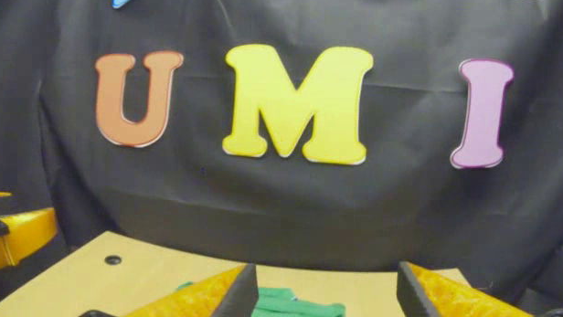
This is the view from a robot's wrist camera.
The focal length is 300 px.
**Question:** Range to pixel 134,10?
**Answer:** 0.743 m

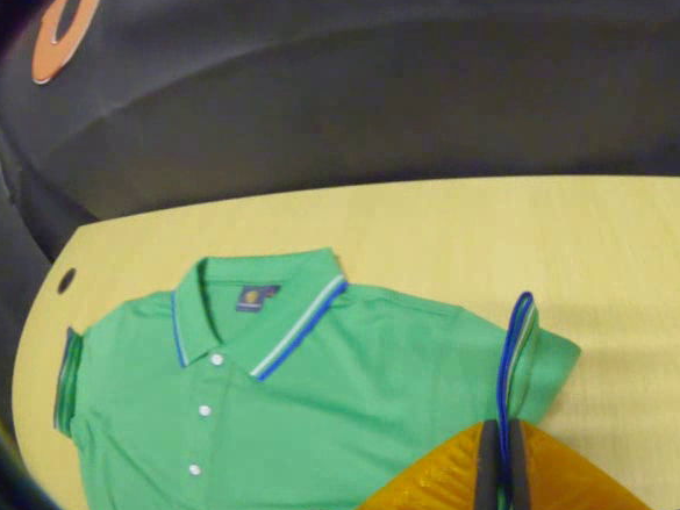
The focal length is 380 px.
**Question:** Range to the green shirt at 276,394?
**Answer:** 0.234 m

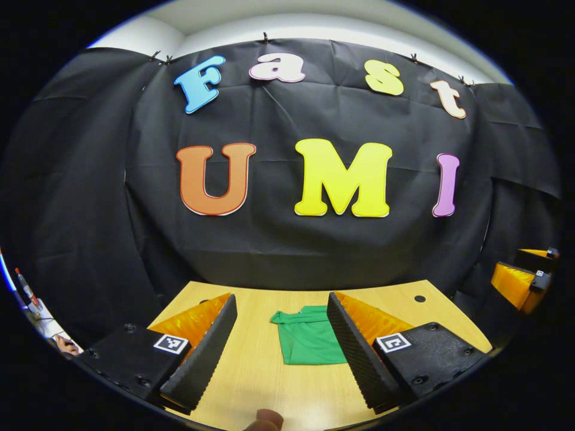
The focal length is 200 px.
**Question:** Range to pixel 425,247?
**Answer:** 0.651 m

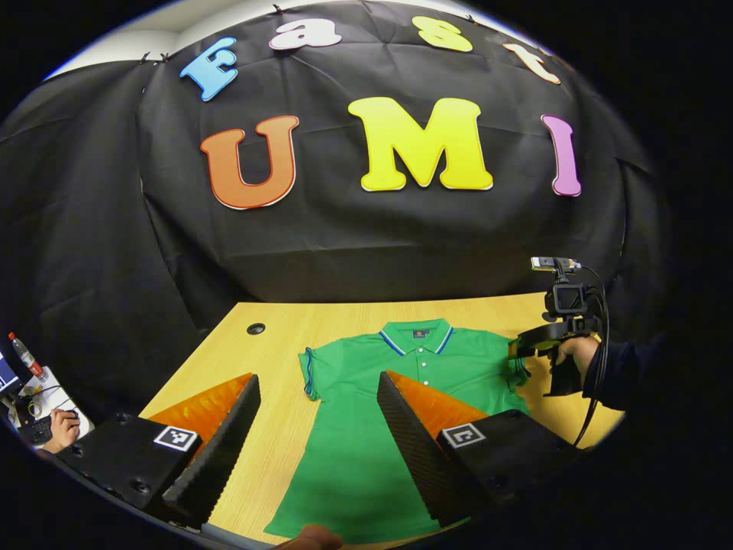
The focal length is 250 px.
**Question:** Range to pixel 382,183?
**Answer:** 0.548 m

